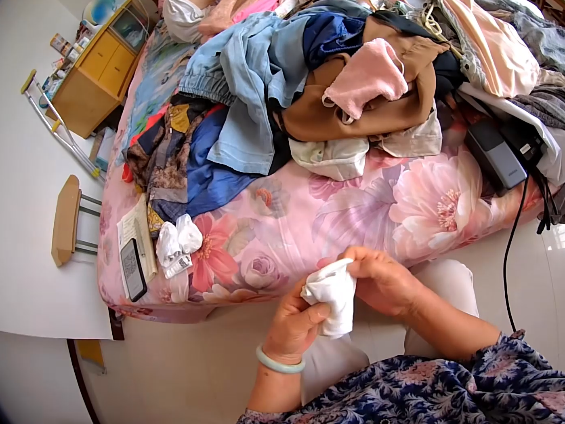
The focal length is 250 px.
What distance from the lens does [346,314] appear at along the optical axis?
0.28 m

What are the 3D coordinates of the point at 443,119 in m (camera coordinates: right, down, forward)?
(0.286, -0.167, 0.355)

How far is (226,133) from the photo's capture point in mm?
481

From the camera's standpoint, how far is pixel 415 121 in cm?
32.2

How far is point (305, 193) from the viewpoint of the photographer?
1.418ft

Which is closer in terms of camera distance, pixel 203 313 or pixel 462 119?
pixel 462 119

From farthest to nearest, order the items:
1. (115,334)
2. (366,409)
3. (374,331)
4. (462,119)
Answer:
(115,334), (374,331), (462,119), (366,409)

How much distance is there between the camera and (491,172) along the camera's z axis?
0.962ft

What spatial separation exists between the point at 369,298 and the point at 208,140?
0.44m

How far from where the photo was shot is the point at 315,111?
0.40m

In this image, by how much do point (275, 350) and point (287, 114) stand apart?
39.9cm

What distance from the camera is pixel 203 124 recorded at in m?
0.52

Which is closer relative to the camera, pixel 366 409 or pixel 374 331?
pixel 366 409

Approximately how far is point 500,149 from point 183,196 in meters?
0.61

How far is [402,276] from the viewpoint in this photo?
0.27 metres

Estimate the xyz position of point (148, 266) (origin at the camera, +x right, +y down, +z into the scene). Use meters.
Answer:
(-0.335, 0.134, 0.539)

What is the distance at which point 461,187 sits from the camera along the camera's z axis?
32.6 cm

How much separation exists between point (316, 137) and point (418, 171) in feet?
0.61

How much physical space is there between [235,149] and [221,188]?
86 mm

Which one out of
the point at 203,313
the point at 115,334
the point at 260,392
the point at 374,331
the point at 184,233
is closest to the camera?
the point at 260,392

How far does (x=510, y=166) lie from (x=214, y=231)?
558 mm

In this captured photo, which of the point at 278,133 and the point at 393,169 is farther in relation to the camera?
the point at 278,133

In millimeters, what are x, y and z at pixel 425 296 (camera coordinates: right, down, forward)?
(187, 116, 278)
